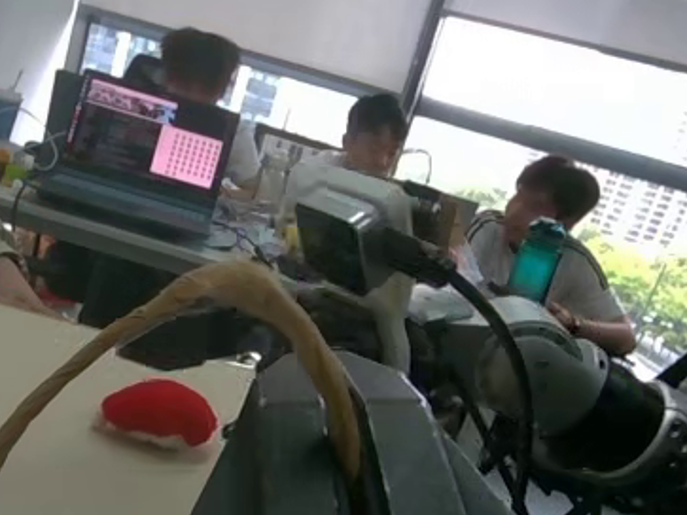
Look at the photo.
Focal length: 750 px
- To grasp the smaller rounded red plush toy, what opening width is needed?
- about 0.048 meters
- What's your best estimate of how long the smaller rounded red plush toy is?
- about 0.086 meters
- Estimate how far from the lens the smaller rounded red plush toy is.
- about 0.530 meters
